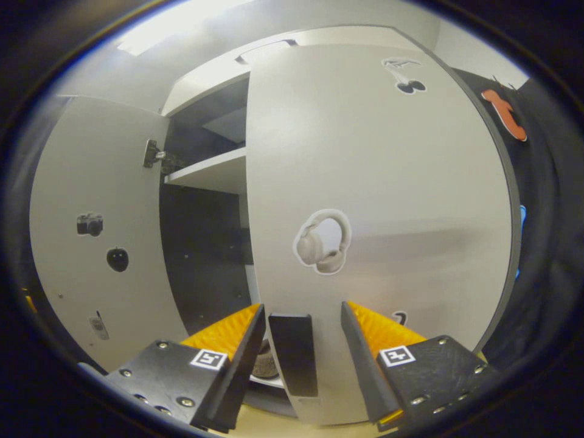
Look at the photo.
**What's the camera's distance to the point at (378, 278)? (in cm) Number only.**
12.9

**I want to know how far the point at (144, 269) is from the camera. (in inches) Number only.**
9.5

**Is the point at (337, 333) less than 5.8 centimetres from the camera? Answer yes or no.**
No.

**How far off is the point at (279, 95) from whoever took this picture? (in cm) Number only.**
15.4

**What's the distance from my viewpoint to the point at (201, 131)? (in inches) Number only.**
14.9

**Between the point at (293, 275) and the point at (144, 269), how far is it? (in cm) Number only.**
26.2

